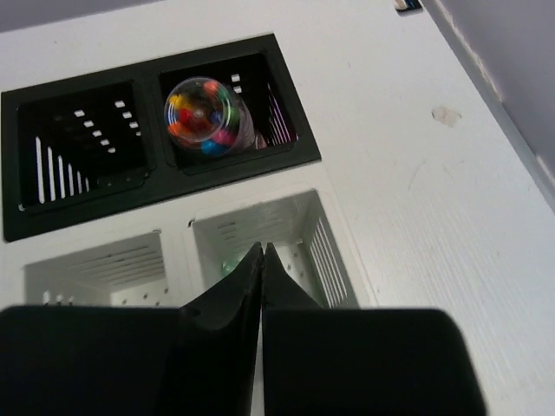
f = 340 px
range to the black organiser at (303, 155) - 20.8 cm.
the white organiser at (334, 250) distance from viewpoint - 19.8 cm.
the spot at pixel (456, 250) depth from viewpoint - 31.8 cm.
the spot at pixel (513, 221) depth estimate - 32.9 cm.
the spot at pixel (59, 185) camera distance - 24.6 cm.
the spot at pixel (447, 253) distance from viewpoint - 31.7 cm.
far object the spot at pixel (499, 239) vs the spot at pixel (466, 19) - The spot at pixel (466, 19).
